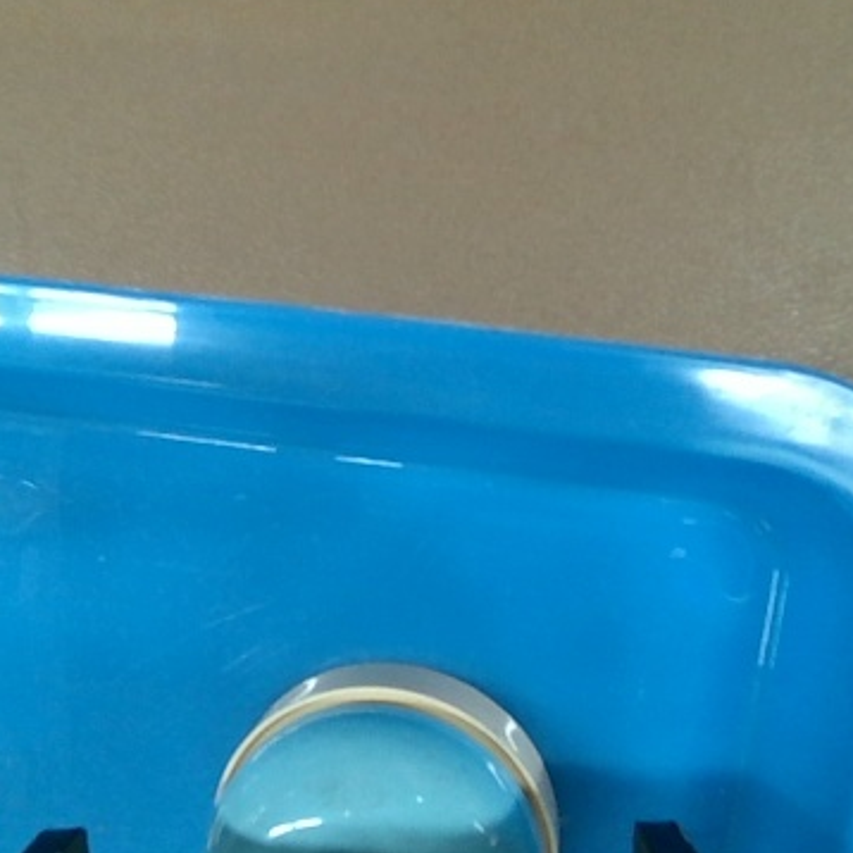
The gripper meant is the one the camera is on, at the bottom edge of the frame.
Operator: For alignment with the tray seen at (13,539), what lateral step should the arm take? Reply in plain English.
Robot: For the tray seen at (13,539): 6.9 centimetres to the left.
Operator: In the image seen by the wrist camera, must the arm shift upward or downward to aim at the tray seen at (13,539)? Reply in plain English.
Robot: Move the hand up.
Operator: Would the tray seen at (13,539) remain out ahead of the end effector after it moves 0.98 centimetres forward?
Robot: yep
